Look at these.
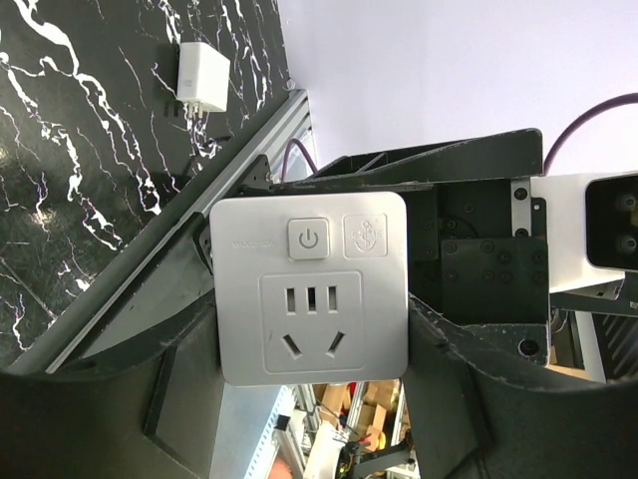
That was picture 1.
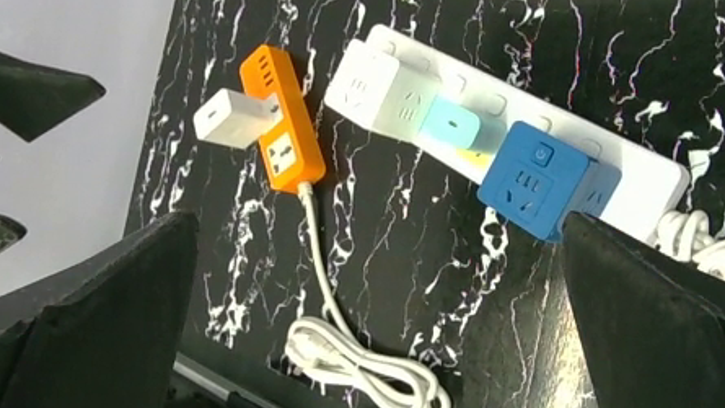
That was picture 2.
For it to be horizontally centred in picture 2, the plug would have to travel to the left.
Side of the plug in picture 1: left.
